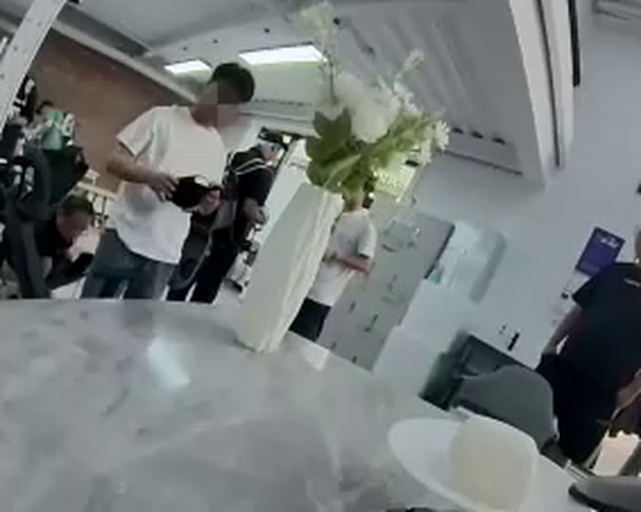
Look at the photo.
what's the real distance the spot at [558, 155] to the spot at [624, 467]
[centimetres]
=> About 291.7 cm, straight-line.
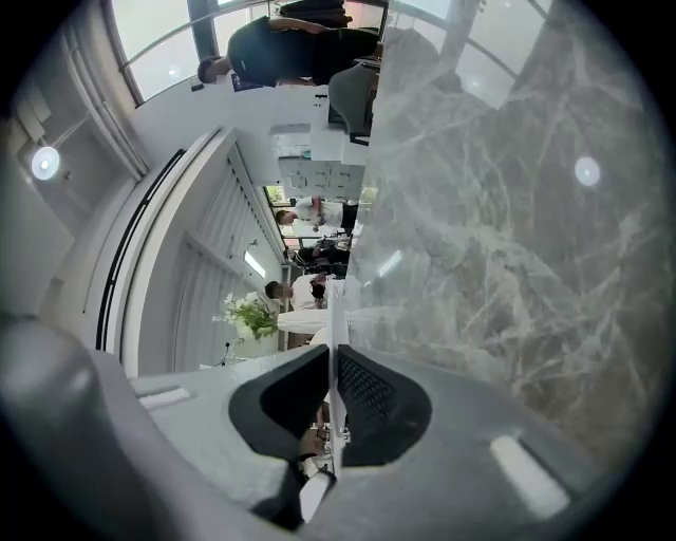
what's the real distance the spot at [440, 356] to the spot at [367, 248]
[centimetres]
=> About 21.3 cm, straight-line.
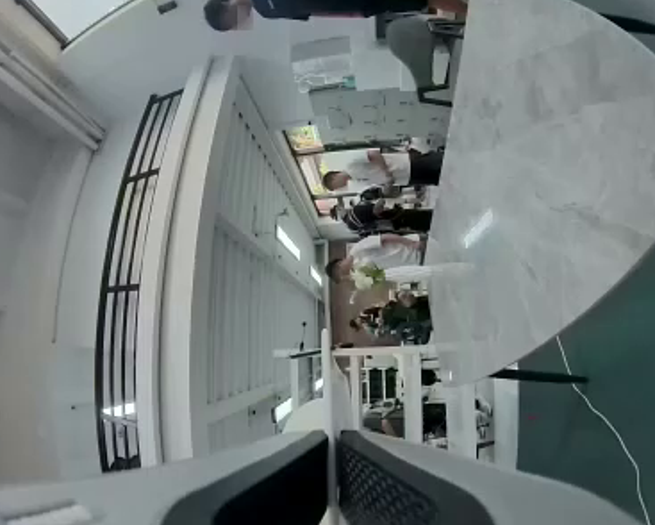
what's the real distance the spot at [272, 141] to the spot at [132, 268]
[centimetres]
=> About 280.8 cm, straight-line.
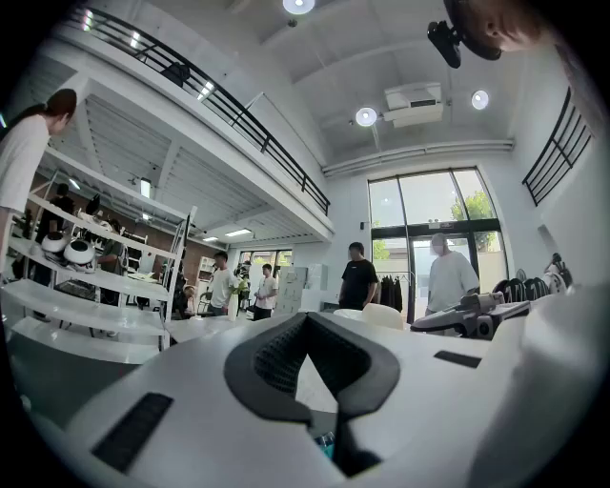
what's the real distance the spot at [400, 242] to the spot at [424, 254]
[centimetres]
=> About 63.8 cm, straight-line.
